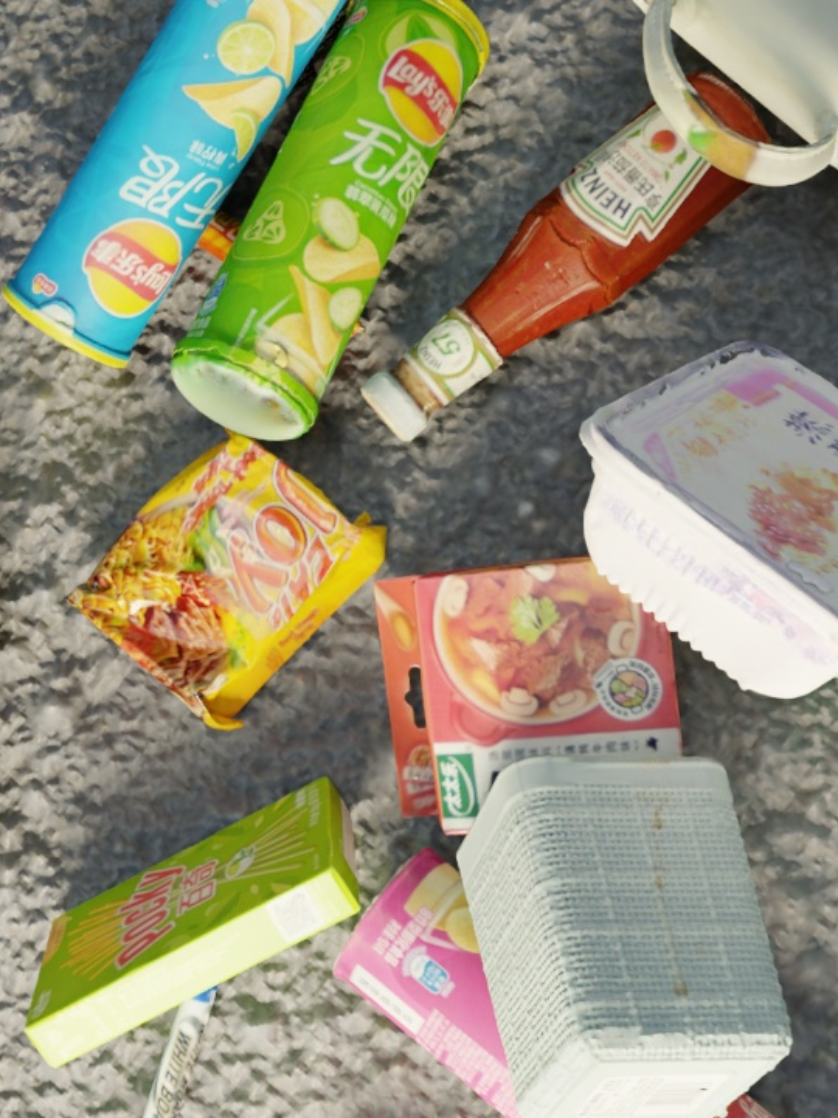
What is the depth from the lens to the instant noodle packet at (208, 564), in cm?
68.1
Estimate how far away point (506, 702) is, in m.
0.590
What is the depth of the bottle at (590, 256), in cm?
64.5
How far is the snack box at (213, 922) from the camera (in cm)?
63.5
